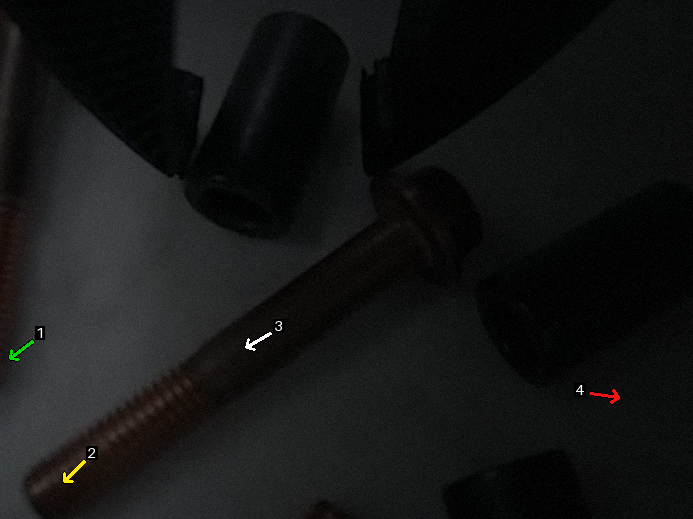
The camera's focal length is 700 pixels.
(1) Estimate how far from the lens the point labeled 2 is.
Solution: 9 cm
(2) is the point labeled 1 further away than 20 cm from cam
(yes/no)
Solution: no
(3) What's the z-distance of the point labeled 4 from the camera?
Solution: 11 cm
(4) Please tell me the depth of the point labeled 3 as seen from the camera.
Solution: 10 cm
